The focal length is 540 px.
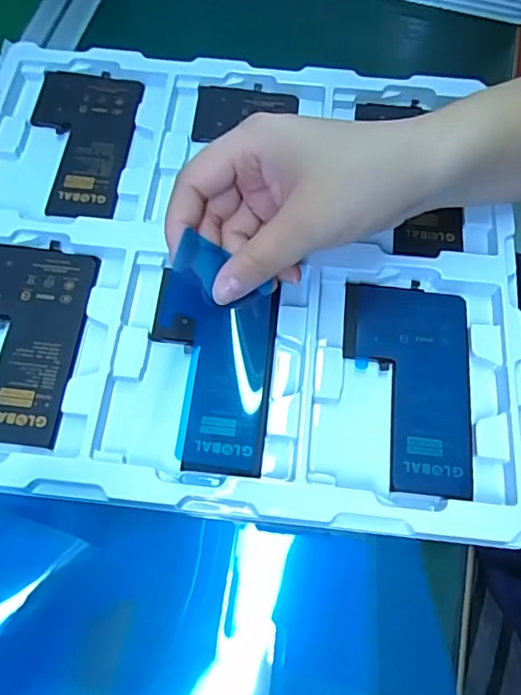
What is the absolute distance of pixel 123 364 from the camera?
27.5 cm

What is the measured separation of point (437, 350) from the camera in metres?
0.28

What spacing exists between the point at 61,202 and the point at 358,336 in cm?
18.9

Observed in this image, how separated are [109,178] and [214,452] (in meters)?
0.18

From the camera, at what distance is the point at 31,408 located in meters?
0.27

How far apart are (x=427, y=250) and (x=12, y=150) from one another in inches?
10.14

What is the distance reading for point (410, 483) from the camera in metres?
0.26

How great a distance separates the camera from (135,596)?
23.2cm

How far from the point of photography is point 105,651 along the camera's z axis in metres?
0.22

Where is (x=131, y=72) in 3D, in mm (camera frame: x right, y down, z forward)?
(-85, -180, 352)

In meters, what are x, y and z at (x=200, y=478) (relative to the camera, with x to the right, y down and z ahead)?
(-0.029, 0.064, 0.260)

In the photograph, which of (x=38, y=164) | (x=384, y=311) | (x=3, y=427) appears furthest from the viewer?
(x=38, y=164)

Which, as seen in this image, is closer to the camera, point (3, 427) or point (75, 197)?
point (3, 427)

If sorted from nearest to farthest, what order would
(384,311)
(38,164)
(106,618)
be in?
(106,618) < (384,311) < (38,164)

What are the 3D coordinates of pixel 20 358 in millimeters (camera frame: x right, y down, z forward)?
(-124, 6, 277)

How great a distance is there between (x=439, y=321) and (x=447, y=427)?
57mm

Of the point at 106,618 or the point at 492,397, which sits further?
the point at 492,397

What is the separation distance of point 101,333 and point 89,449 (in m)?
0.06

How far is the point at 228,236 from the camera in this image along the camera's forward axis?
28.0 centimetres

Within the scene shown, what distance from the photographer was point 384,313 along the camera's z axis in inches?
11.45

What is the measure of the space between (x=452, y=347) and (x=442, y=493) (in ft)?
0.25

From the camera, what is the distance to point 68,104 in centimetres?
34.3

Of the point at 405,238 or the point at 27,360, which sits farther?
the point at 405,238
